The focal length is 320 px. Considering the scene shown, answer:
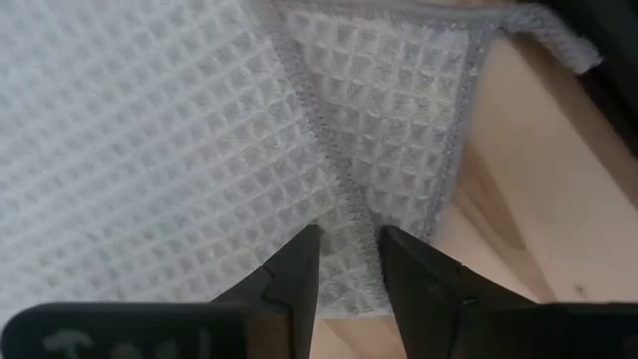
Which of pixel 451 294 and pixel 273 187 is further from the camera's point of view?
pixel 273 187

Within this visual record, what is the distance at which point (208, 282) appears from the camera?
11.5 cm

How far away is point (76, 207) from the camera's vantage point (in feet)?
0.37

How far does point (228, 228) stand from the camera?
111 mm

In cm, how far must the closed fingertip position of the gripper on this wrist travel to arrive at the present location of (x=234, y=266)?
4.2

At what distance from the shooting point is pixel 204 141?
0.10 m

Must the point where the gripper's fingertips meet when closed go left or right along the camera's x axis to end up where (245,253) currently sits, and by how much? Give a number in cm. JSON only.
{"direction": "left", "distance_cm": 3.6}

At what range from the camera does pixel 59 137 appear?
10.9cm

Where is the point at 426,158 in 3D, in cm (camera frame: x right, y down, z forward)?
(3.3, -0.7, 10.0)

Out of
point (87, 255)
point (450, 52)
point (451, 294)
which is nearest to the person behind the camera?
point (451, 294)

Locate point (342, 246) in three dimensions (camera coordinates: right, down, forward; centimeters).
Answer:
(0.7, 2.2, 10.8)

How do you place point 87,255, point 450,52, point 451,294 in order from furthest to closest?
point 87,255 → point 450,52 → point 451,294

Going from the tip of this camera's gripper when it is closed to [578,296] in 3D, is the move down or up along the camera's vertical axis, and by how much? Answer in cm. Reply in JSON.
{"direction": "down", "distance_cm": 2.0}

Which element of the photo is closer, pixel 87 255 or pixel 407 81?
pixel 407 81

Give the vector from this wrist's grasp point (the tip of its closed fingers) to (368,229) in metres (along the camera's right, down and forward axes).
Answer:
(0.005, -0.003, -0.003)

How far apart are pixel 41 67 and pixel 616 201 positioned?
7.37 inches

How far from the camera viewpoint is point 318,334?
0.389ft

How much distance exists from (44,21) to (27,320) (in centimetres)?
10.8

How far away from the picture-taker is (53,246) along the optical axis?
0.12 metres

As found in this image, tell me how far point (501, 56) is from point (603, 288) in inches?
3.27

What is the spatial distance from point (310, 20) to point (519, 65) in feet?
0.20

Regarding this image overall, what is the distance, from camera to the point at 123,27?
0.324ft

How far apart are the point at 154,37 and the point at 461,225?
113 millimetres

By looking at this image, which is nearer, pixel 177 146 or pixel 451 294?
pixel 451 294

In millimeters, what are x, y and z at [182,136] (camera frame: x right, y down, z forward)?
(-45, -15, 105)

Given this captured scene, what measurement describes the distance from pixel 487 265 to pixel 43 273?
160mm

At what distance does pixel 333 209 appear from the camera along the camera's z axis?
105mm
